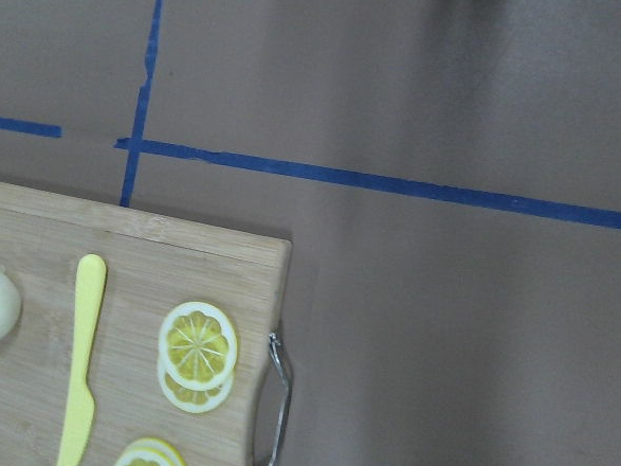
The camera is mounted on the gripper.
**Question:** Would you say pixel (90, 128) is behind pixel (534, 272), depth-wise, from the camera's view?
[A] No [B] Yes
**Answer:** [B] Yes

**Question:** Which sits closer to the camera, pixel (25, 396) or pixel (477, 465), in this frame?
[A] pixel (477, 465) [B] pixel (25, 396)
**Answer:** [A] pixel (477, 465)

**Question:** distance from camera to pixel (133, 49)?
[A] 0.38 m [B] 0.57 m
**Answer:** [A] 0.38 m

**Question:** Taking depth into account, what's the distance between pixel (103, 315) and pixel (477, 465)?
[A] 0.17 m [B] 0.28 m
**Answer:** [B] 0.28 m

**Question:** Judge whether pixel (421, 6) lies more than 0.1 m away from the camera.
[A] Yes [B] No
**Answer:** [A] Yes

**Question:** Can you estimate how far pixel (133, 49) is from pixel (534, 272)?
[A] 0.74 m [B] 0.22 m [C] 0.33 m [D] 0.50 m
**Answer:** [C] 0.33 m

